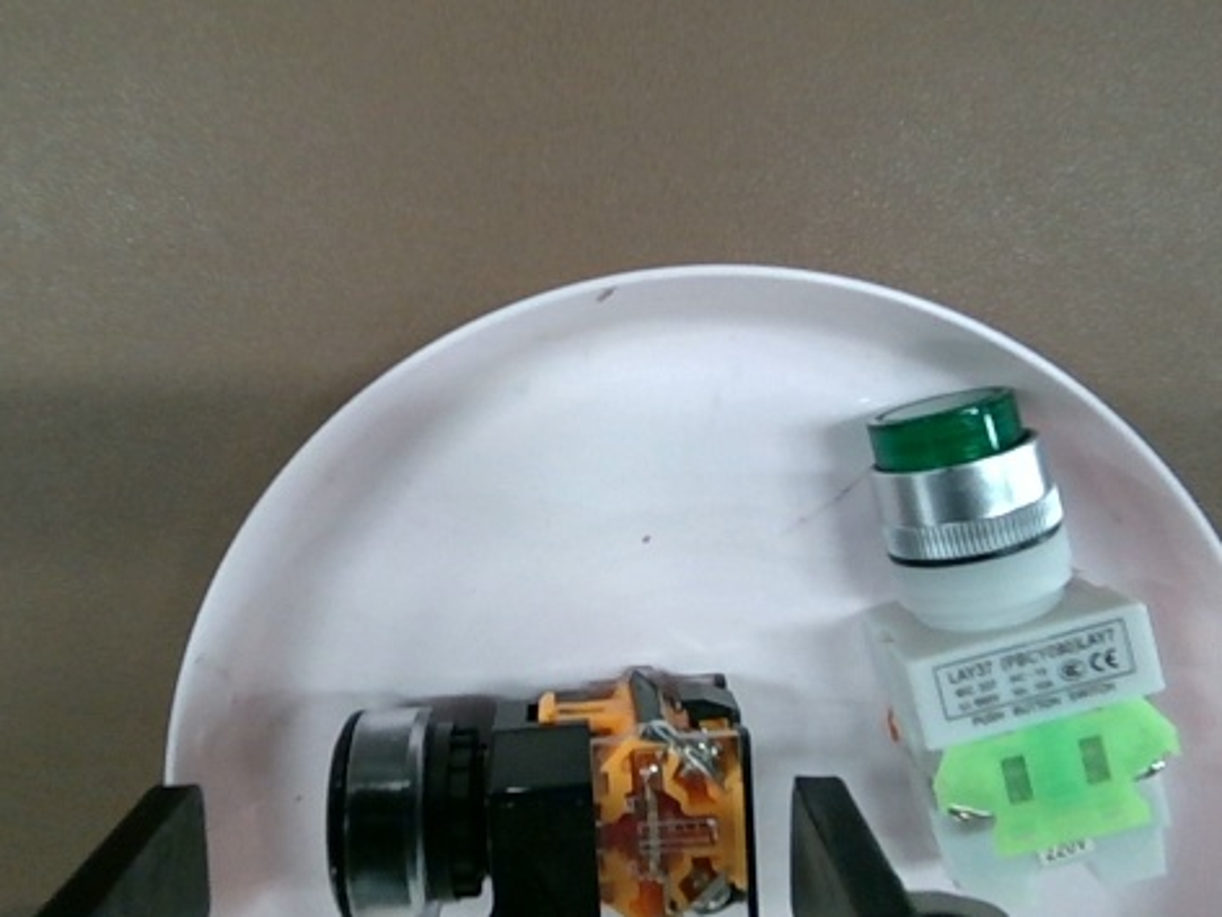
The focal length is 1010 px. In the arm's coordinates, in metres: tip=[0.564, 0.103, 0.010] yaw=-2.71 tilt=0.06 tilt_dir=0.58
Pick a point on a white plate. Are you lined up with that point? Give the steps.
White plate: at (607, 477)
Spot straight below the gripper: (504, 805)
Offset right in the image: about 0.018 m
Offset up in the image: about 0.050 m
Image right, in the arm's axes = (cos(yaw), sin(yaw)) = (cos(-2.71), sin(-2.71)) = (-0.908, -0.418)
Image up, in the arm's axes = (-sin(yaw), cos(yaw)) = (0.418, -0.908)
Move = offset right * image right + offset up * image up = 0.018 * (-0.908, -0.418) + 0.050 * (0.418, -0.908) = (0.005, -0.053) m
New position = tip + move = (0.564, 0.103) + (0.005, -0.053) = (0.569, 0.050) m
Length of the move = sqrt(0.005^2 + (-0.053)^2) = 0.053 m
Lined up (within 0.02 m)? 0.053 >= 0.02, so no
